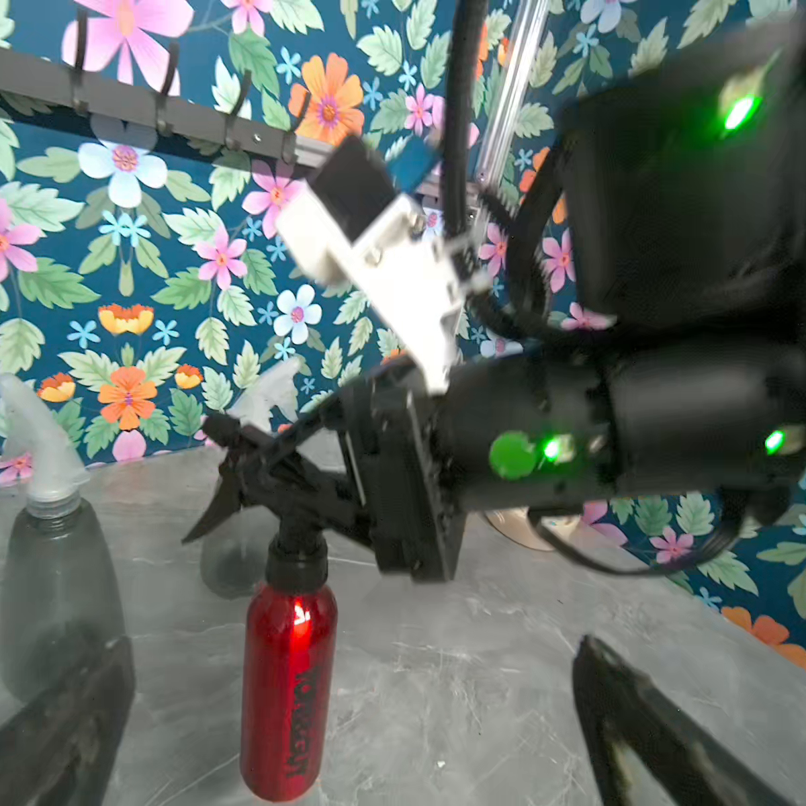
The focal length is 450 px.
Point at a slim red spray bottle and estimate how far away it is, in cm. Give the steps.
Position in the image: (286, 684)
Endpoints: (244, 655), (331, 664)
Apparent size = sqrt((331 - 244)^2 + (664 - 655)^2) = 87 px
Actual size: about 4.3 cm
Distance from the camera = focal length * actual size / apparent size = 450 * 4.3 / 87 = 22.2 cm
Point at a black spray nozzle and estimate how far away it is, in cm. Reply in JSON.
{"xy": [266, 482], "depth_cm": 20.2}
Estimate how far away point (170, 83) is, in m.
0.444
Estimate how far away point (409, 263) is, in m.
0.168
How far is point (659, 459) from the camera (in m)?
0.132
